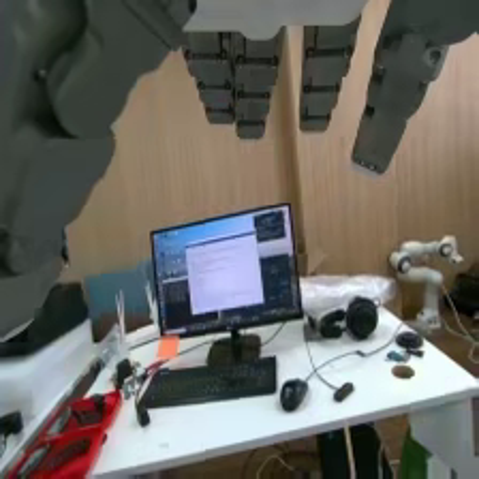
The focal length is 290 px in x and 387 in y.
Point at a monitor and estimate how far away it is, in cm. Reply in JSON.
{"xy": [234, 272], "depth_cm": 109.3}
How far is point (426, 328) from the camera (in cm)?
254.8
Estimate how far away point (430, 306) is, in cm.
256.7
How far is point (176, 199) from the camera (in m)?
2.784
